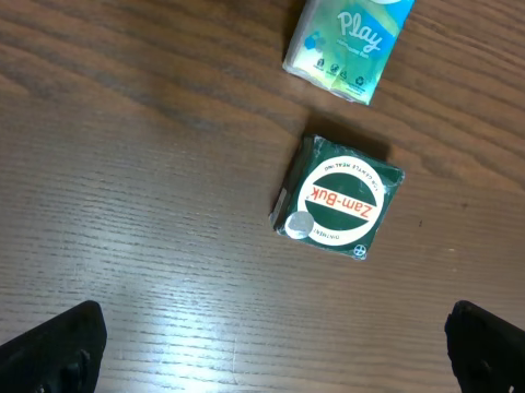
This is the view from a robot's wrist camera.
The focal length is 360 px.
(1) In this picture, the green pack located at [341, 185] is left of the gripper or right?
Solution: right
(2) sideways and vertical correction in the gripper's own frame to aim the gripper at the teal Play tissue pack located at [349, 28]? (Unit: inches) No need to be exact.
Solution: right: 2, up: 3
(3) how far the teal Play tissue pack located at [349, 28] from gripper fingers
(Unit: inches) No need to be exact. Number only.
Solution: 6
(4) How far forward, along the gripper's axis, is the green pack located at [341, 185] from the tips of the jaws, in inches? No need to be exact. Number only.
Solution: 5
